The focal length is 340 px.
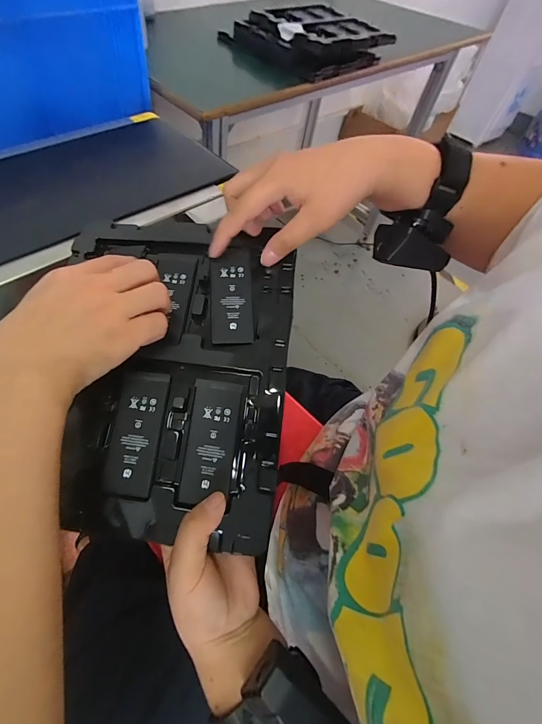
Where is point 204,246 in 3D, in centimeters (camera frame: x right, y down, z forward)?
(-6.8, -11.2, 31.4)

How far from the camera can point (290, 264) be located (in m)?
0.31

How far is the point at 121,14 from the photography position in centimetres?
48.3

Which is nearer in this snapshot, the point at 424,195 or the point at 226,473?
the point at 226,473

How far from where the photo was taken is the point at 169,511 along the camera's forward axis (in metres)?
0.24

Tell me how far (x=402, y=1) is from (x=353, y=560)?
259.5 cm

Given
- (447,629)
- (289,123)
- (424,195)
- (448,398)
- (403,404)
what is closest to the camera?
(447,629)

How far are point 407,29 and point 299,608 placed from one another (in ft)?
5.05

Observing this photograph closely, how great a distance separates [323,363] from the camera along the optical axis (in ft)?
4.01

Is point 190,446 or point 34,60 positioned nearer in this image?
point 190,446

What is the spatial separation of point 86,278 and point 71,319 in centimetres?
4.4

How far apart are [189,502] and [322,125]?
200.9 centimetres

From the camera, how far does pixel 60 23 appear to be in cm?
44.6

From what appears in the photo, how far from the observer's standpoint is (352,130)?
1.77m

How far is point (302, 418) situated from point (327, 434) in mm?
195

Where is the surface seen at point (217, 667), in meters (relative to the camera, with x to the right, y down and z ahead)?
(-0.038, 0.198, 0.223)

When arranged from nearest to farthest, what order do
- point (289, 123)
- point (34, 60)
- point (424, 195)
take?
point (424, 195), point (34, 60), point (289, 123)

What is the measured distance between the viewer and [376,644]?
18.4 cm

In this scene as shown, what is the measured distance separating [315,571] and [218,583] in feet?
0.33

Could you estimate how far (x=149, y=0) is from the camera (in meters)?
0.81

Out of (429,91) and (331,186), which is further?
(429,91)

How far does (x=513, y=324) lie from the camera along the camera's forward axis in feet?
0.64

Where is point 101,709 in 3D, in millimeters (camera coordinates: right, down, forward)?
(-164, 327, 311)
